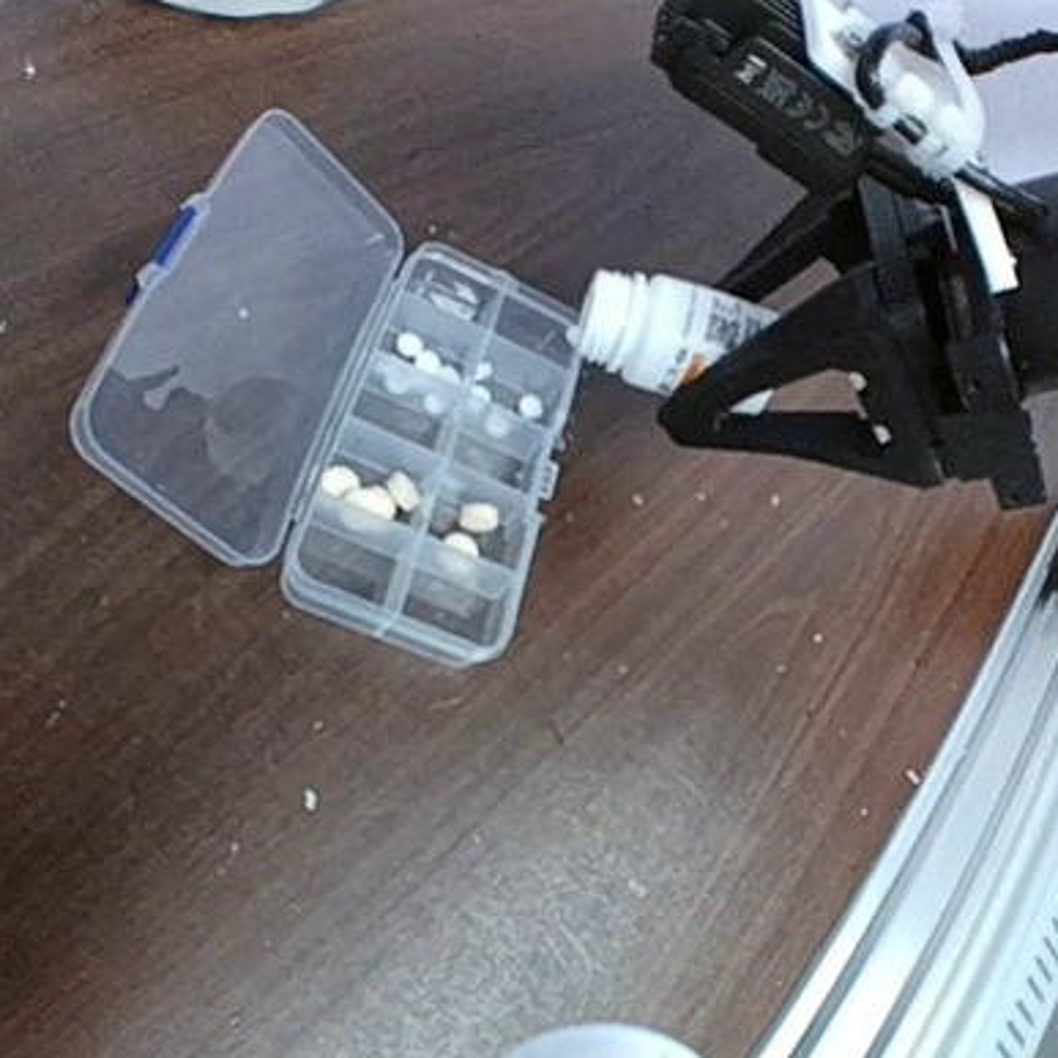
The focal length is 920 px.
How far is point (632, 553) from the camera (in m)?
0.303
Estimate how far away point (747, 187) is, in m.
0.397
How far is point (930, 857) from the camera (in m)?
0.337
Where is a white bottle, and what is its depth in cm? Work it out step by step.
Location: (657, 332)
Edges: (584, 308), (724, 354)
Size in the image = sqrt((724 - 584)^2 + (354 - 308)^2) = 147 px
Physical size ≈ 4.0 cm
Depth = focal length * physical size / size in the image = 920 * 4.0 / 147 = 25.0 cm
